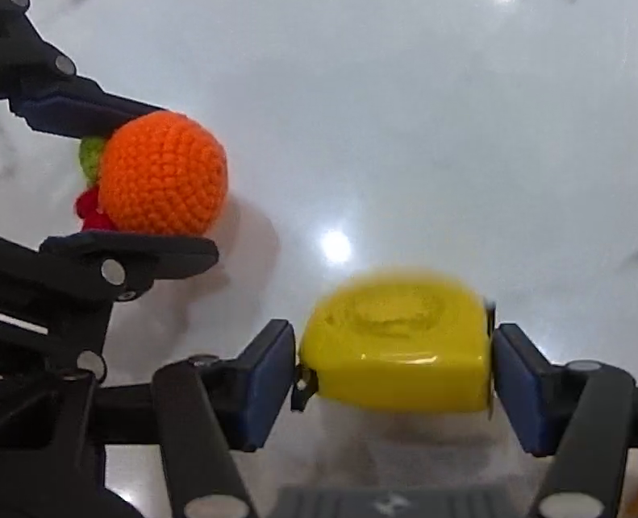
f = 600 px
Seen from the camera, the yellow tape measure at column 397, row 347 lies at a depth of 12.2 centimetres.
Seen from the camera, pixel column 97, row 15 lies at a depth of 26.3 centimetres.
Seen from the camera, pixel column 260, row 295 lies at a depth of 21.2 centimetres.
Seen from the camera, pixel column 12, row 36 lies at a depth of 15.5 centimetres.
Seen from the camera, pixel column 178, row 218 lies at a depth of 17.3 centimetres.
